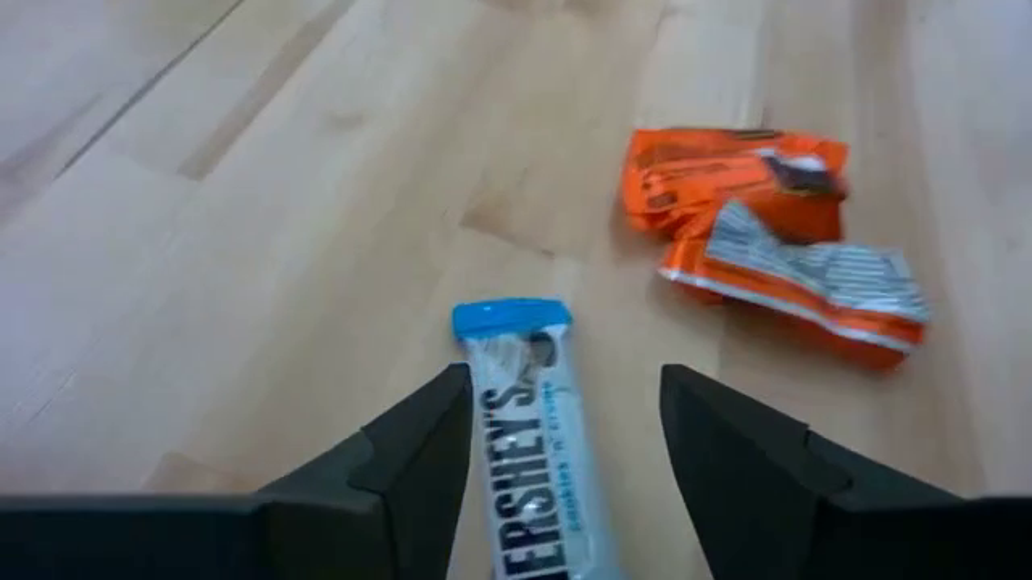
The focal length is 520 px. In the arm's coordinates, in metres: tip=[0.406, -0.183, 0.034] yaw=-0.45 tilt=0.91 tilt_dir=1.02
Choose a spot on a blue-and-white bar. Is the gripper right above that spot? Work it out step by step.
Blue-and-white bar: at (532, 435)
Spot straight below the gripper: (548, 424)
Offset right in the picture ≈ -0.004 m
Offset up in the picture ≈ -0.003 m
Picture right, in the arm's axes = (cos(yaw), sin(yaw)) = (cos(-0.45), sin(-0.45)) = (0.900, -0.435)
Picture up, in the arm's axes = (-sin(yaw), cos(yaw)) = (0.435, 0.900)
Move = offset right × picture right + offset up × picture up = -0.004 × (0.900, -0.435) + (-0.003) × (0.435, 0.900) = (-0.005, -0.001) m
Target = tip + move = (0.406, -0.183) + (-0.005, -0.001) = (0.401, -0.184) m
Distance to move = √((-0.005)² + (-0.001)²) = 0.005 m
Lined up (within 0.02 m)? 0.005 < 0.02, so yes
